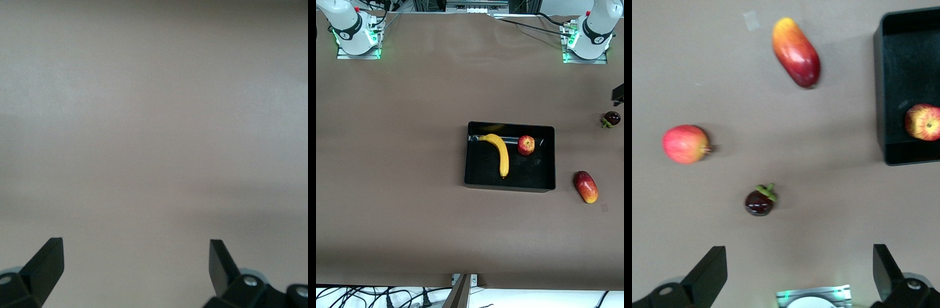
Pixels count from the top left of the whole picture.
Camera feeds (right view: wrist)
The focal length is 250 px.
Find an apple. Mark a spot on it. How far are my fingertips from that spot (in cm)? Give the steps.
Where the fingertips would meet: at (801, 250), depth ≈ 16.4 cm
Apple: at (926, 122), depth ≈ 44.5 cm
Ahead = object depth - fingertip depth = 44.5 - 16.4 = 28.1 cm
Right of the fingertips ≈ 20.8 cm
Down from the fingertips ≈ -12.3 cm
Straight-line distance = √(ahead² + right² + down²) = √(28.1² + 20.8² + (-12.3)²) = 37.1 cm
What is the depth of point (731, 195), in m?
0.567
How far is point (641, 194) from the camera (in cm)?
57.0
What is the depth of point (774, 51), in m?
0.435
